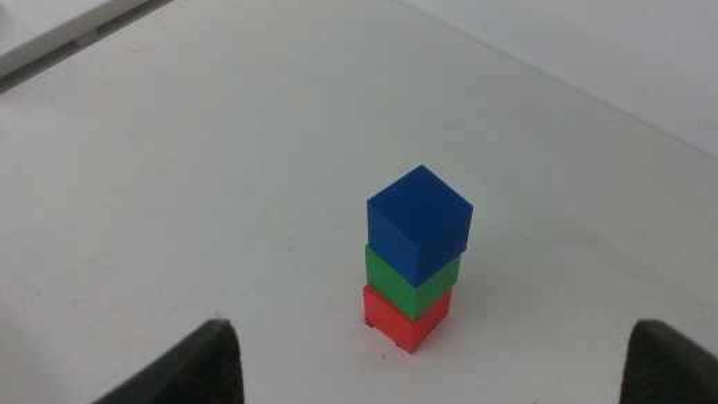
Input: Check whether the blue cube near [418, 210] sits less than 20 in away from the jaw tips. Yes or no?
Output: Yes
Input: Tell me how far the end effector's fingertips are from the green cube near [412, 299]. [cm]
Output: Roughly 31.8 cm.
